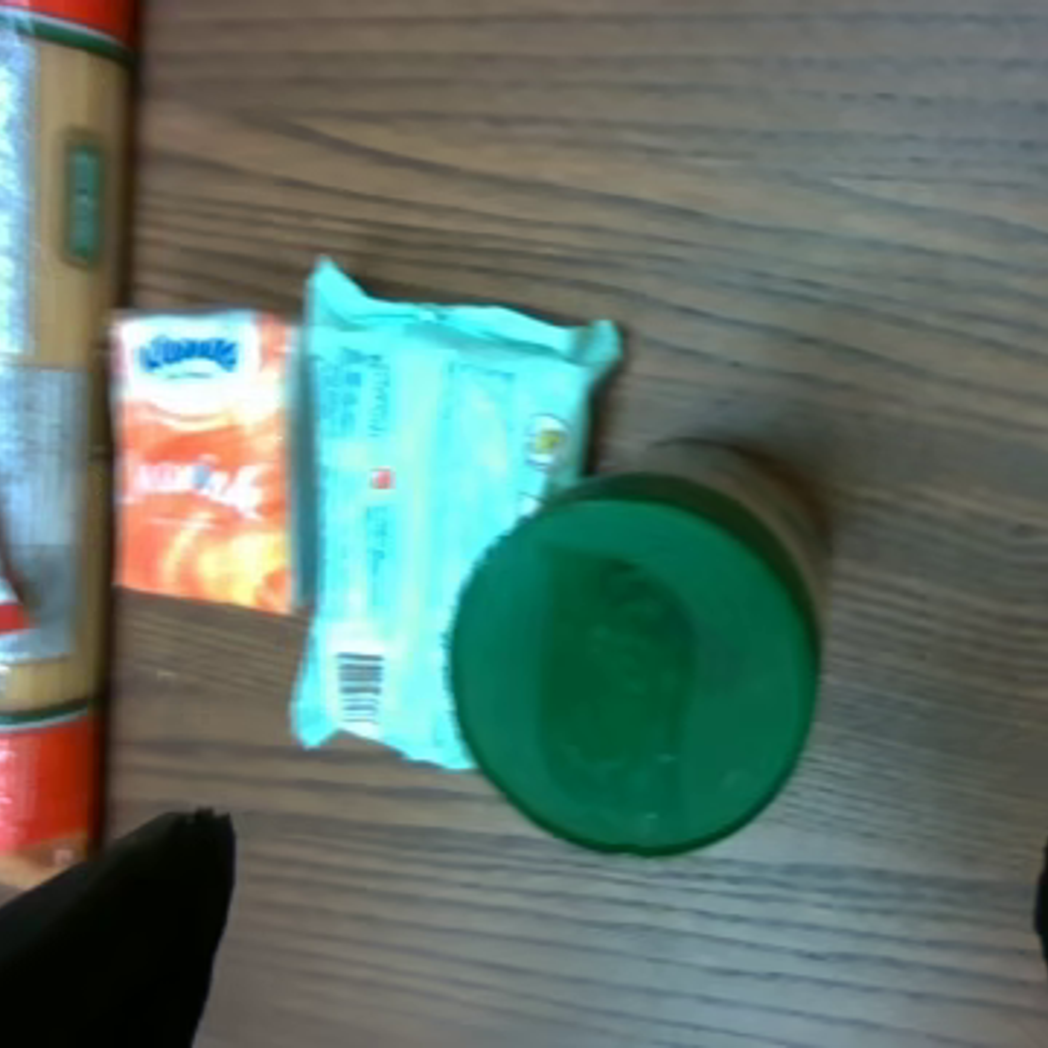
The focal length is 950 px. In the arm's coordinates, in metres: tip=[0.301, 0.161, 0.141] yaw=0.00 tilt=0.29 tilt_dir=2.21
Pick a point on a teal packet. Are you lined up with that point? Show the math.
Teal packet: pixel (443, 394)
Where the gripper would land: (709, 655)
Error right in the picture: about -0.068 m
Error up in the picture: about 0.039 m
Picture right, in the arm's axes = (cos(yaw), sin(yaw)) = (cos(0.00), sin(0.00)) = (1.000, 0.000)
Picture up, in the arm's axes = (-sin(yaw), cos(yaw)) = (0.000, 1.000)
Move = error right * picture right + error up * picture up = -0.068 * (1.000, 0.000) + 0.039 * (0.000, 1.000) = (-0.068, 0.039) m
Target = tip + move = (0.301, 0.161) + (-0.068, 0.039) = (0.233, 0.200) m
Length of the move = sqrt((-0.068)^2 + 0.039^2) = 0.078 m
Lined up (within 0.02 m)? 0.078 >= 0.02, so no
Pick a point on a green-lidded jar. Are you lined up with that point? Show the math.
Green-lidded jar: pixel (636, 627)
Where the gripper would land: (709, 655)
Error right in the picture: about -0.012 m
Error up in the picture: about 0.004 m
Picture right, in the arm's axes = (cos(yaw), sin(yaw)) = (cos(0.00), sin(0.00)) = (1.000, 0.000)
Picture up, in the arm's axes = (-sin(yaw), cos(yaw)) = (0.000, 1.000)
Move = error right * picture right + error up * picture up = -0.012 * (1.000, 0.000) + 0.004 * (0.000, 1.000) = (-0.012, 0.004) m
Target = tip + move = (0.301, 0.161) + (-0.012, 0.004) = (0.289, 0.165) m
Length of the move = sqrt((-0.012)^2 + 0.004^2) = 0.013 m
Lined up (within 0.02 m)? 0.013 < 0.02, so yes
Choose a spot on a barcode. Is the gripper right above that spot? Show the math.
Barcode: pixel (359, 668)
Where the gripper would land: (709, 655)
Error right in the picture: about -0.096 m
Error up in the picture: about -0.031 m
Picture right, in the arm's axes = (cos(yaw), sin(yaw)) = (cos(0.00), sin(0.00)) = (1.000, 0.000)
Picture up, in the arm's axes = (-sin(yaw), cos(yaw)) = (0.000, 1.000)
Move = error right * picture right + error up * picture up = -0.096 * (1.000, 0.000) + (-0.031) * (0.000, 1.000) = (-0.096, -0.031) m
Target = tip + move = (0.301, 0.161) + (-0.096, -0.031) = (0.205, 0.130) m
Length of the move = sqrt((-0.096)^2 + (-0.031)^2) = 0.101 m
Lined up (within 0.02 m)? 0.101 >= 0.02, so no
